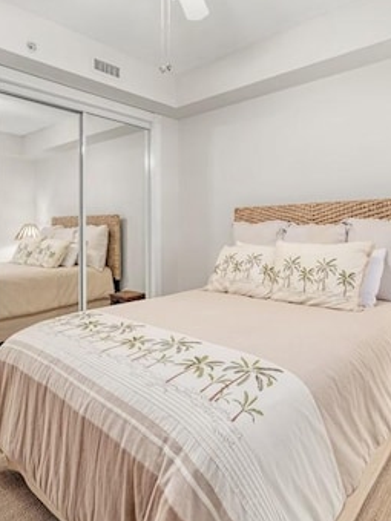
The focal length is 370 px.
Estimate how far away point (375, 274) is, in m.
2.20
